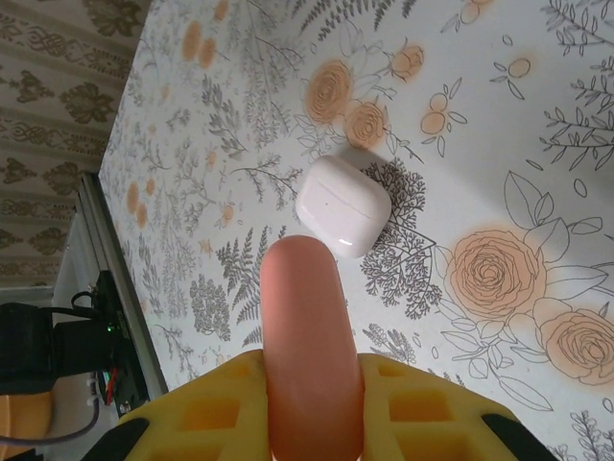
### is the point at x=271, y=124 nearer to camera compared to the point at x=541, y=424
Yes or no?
No

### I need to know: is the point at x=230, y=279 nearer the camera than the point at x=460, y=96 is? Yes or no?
No

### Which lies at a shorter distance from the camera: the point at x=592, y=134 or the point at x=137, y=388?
The point at x=592, y=134

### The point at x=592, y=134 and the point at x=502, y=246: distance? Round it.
5 centimeters

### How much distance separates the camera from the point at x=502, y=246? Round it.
16 centimeters

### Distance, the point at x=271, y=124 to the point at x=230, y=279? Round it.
13 centimeters

